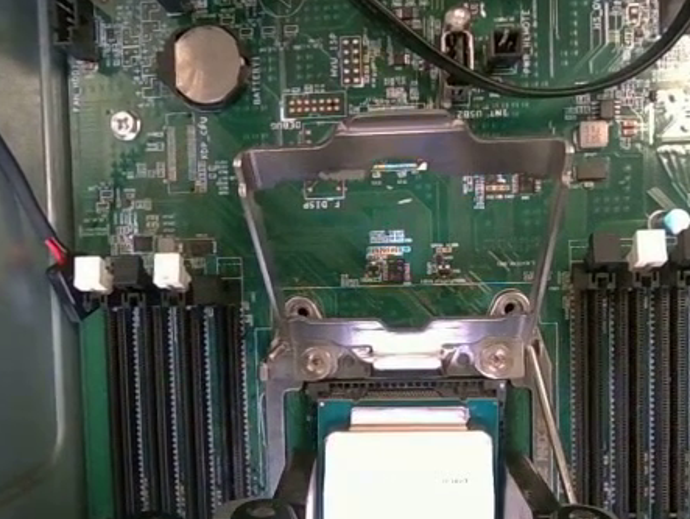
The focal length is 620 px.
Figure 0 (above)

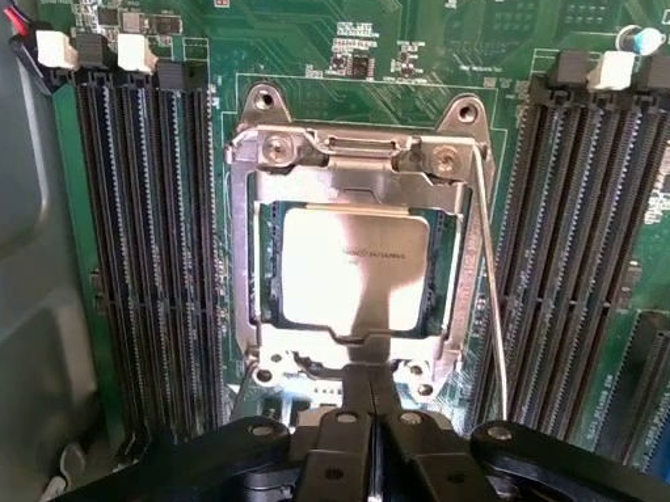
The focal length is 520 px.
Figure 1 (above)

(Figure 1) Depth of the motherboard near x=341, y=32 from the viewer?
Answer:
Looks like 13.6 cm.
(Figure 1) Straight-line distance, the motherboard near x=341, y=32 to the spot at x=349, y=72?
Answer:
That's roughly 1.1 cm.
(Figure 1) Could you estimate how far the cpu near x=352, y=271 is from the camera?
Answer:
Looks like 15.6 cm.
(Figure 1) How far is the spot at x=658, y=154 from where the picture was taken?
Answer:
14.0 cm or so.
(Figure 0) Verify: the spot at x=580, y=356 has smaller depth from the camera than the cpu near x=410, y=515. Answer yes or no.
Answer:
No.
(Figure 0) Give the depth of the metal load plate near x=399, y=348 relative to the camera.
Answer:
Close to 15.4 cm.
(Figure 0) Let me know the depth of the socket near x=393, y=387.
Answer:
The socket near x=393, y=387 sits about 15.8 cm away.
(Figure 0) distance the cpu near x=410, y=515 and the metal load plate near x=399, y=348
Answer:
roughly 4.0 cm
